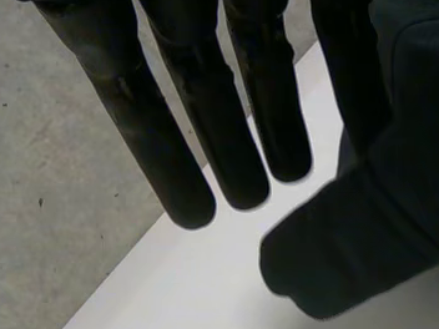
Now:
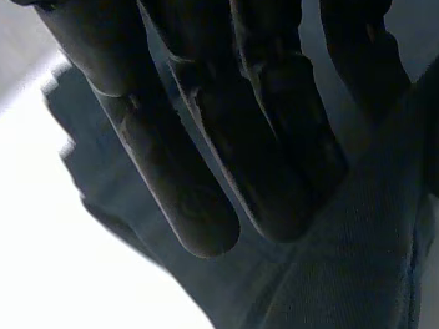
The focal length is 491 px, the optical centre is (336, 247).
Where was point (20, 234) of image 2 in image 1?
out of view
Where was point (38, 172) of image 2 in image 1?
out of view
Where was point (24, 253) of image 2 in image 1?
out of view
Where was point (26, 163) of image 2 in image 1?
out of view
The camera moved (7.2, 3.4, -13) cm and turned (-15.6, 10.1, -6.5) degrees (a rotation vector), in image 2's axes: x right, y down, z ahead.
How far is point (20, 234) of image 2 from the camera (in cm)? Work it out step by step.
Match in image 1: out of view, so can't triangulate
Estimated depth: about 44.2 cm
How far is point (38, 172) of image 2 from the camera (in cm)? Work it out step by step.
Match in image 1: out of view, so can't triangulate
Estimated depth: about 48.0 cm
